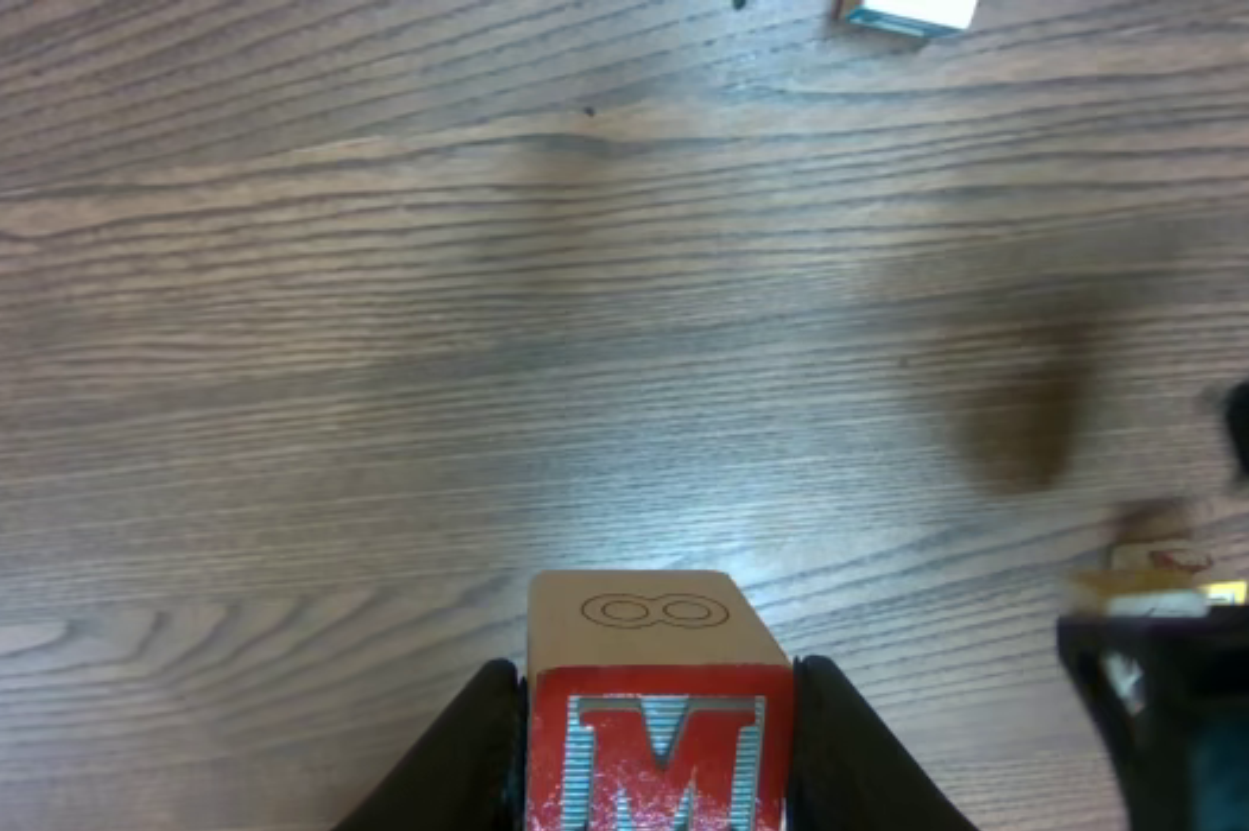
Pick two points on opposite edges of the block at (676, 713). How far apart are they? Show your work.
Physical size ~ 2.8 cm
Edge pixels: (530, 713), (791, 713)
Size in pixels = 791 - 530 = 261 px
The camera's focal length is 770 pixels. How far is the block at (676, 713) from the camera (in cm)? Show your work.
Distance = focal length * physical size / size in pixels = 770 * 2.8 / 261 = 8.3 cm
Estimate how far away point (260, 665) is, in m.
0.322
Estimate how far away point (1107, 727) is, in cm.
21.2
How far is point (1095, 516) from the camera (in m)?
0.291
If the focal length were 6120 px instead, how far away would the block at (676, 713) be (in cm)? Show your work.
Distance = focal length * physical size / size in pixels = 6120 * 2.8 / 261 = 65.7 cm
